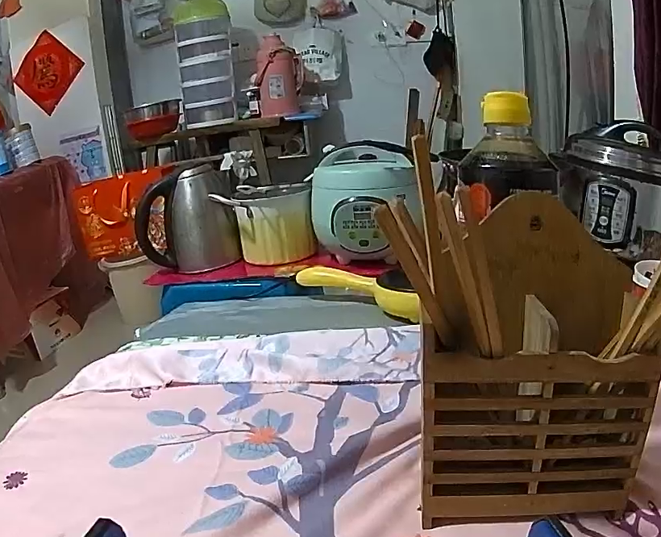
<question>Depth reading at the wooden utensil holder at <541, 432> (centimeters)? Leave out the unit.</question>
<answer>25.4</answer>
<question>Which is at a greater distance from the camera, pixel <298, 16> or the pink tablecloth at <247, 480>?</question>
<answer>pixel <298, 16></answer>
<question>How far does pixel <315, 156> lie from the point of view of this shot (centimeters)? Leave out the unit.</question>
<answer>229.8</answer>
<question>At what distance from the camera does pixel <322, 351> appear (centimeters)? Leave out the unit.</question>
<answer>53.4</answer>
<question>how about pixel <526, 114>, is it farther than 40 centimetres from the camera
Yes or no?</question>
<answer>no</answer>
<question>Depth estimate for pixel <222, 64>, please. Answer in centimeters. Leave out the unit.</question>
<answer>200.6</answer>
<question>Is it pixel <659, 222> or pixel <492, 424> that's farther from the camera?</question>
<answer>pixel <659, 222></answer>
<question>how far between the wooden utensil holder at <541, 432> and the pink tablecloth at <247, 480>
Answer in centimeters. Leave out the unit.</question>
<answer>20.5</answer>
